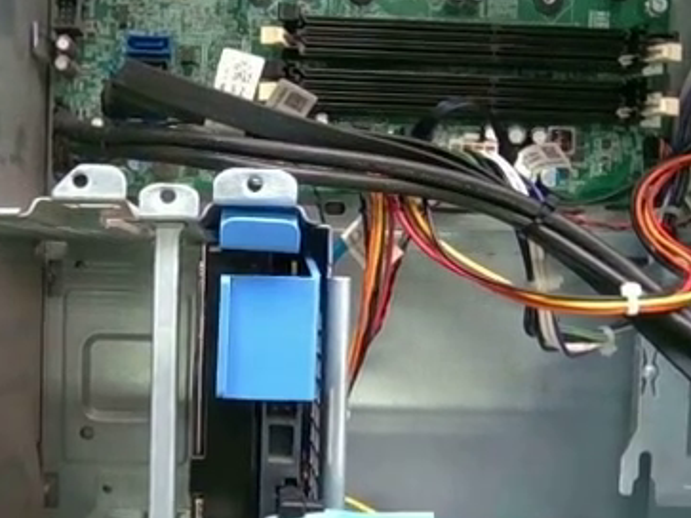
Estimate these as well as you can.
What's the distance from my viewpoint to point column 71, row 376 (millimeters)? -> Point column 71, row 376 sits about 296 mm away.
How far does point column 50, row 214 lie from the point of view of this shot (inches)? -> Roughly 6.5 in from the viewpoint.
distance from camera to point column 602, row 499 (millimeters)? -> 332 mm.
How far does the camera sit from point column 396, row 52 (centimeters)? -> Somewhere near 29.9 cm.
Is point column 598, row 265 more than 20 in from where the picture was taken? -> No.
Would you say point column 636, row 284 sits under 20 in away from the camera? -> Yes.
